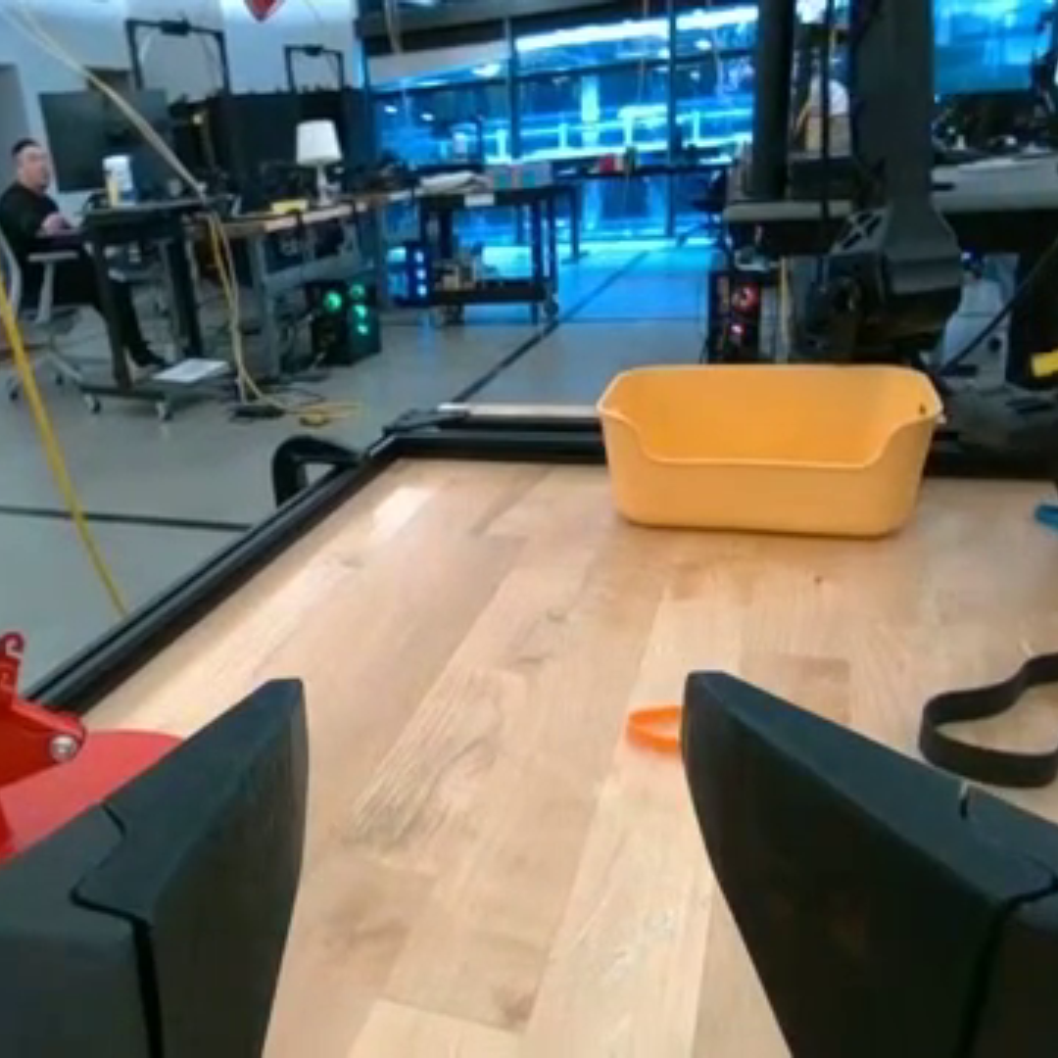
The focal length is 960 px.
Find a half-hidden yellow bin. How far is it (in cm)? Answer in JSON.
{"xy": [789, 468], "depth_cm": 57.0}
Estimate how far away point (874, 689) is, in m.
0.43
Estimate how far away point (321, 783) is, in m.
0.40
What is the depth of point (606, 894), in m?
0.33
